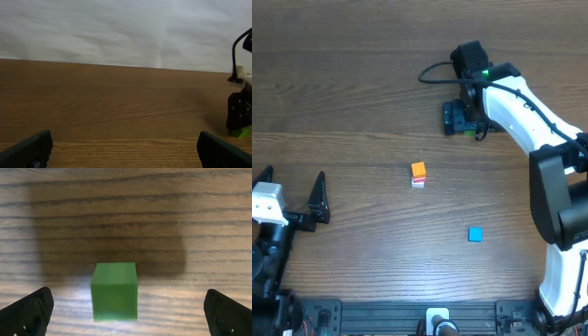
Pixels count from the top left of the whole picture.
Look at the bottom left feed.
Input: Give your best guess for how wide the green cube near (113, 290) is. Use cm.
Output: 2.6 cm.
